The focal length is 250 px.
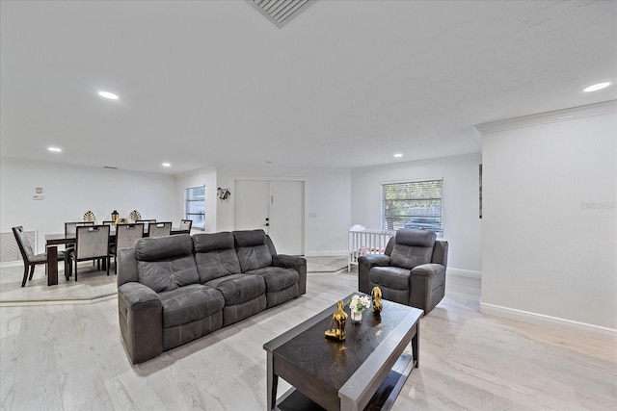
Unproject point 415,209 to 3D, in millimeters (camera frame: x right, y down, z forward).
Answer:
(2388, 86, 5578)

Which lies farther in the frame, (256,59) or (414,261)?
(414,261)

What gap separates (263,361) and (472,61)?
9.55ft

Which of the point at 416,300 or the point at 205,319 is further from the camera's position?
the point at 416,300

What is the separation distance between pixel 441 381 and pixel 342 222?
485 cm

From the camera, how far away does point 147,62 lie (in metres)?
1.81

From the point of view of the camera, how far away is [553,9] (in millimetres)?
1327

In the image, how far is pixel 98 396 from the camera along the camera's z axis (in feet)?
5.82

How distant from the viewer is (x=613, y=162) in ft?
8.23

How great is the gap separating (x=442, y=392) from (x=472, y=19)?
8.04 ft

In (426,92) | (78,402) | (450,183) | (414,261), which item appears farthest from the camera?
(450,183)

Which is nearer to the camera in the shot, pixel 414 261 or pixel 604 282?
pixel 604 282

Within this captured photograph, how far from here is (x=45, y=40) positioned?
1.56m

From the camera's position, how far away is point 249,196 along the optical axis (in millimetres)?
6367

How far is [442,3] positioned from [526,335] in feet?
10.5

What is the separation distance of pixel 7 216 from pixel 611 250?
991cm

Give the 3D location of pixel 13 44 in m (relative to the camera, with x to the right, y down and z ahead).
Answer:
(-1.90, -1.03, 1.60)

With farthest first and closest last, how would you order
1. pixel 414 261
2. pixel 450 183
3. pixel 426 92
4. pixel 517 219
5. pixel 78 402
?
1. pixel 450 183
2. pixel 414 261
3. pixel 517 219
4. pixel 426 92
5. pixel 78 402

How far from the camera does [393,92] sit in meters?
2.29

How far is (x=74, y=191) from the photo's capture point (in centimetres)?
618

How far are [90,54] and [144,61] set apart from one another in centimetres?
33

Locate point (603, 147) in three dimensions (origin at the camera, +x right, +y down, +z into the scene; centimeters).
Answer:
(303, -59, 255)

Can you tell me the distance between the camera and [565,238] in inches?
107
